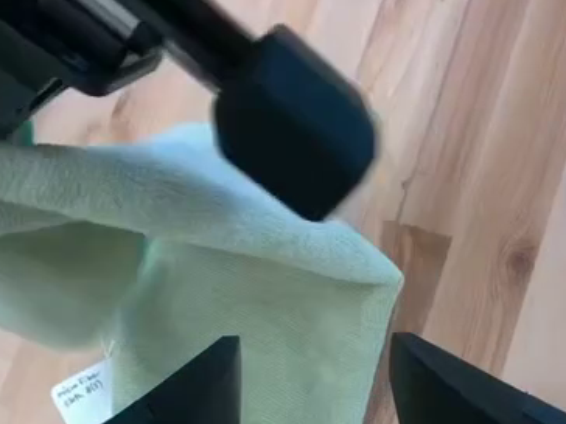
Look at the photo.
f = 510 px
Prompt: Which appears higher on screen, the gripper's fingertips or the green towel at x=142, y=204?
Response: The green towel at x=142, y=204.

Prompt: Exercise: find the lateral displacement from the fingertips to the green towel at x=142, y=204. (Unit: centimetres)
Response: 4.8 centimetres to the left.

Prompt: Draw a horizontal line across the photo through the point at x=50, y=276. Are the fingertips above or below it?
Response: Below.

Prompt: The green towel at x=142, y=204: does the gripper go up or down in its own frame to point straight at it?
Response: Up.

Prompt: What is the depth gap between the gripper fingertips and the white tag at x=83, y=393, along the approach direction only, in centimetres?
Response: 17.5 centimetres.

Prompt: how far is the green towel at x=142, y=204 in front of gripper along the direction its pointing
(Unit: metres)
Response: 0.055 metres.

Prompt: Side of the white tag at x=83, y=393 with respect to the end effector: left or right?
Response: Left.

